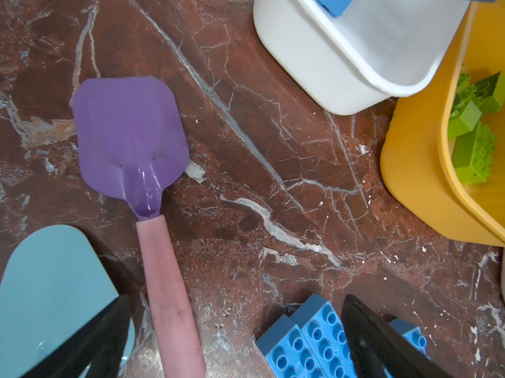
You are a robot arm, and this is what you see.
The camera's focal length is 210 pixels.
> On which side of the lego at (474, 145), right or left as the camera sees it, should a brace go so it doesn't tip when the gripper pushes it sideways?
Right.
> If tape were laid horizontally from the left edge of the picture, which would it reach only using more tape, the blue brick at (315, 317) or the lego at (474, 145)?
The lego.
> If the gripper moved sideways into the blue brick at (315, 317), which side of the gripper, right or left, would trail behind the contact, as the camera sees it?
Left.
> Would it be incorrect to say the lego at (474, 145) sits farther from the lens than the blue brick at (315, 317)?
No.
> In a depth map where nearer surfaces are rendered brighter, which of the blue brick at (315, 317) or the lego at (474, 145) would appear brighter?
The blue brick.
